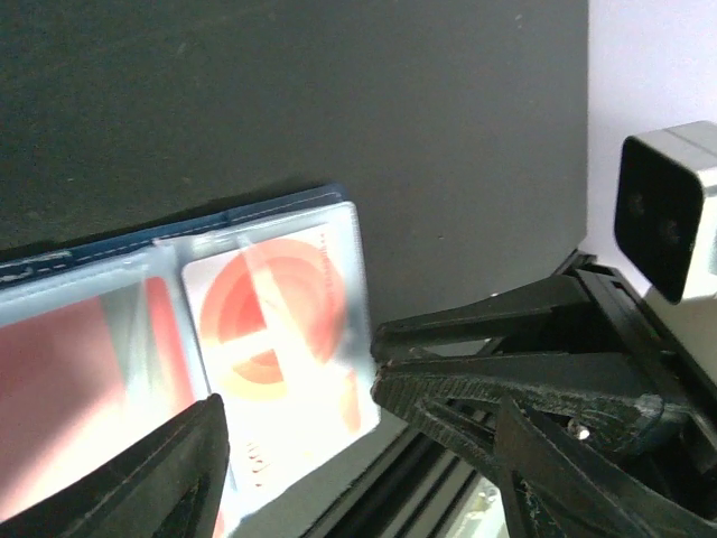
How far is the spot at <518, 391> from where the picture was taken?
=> About 132 mm
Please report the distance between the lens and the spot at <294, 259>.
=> About 147 mm
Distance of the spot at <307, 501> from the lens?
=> About 179 mm
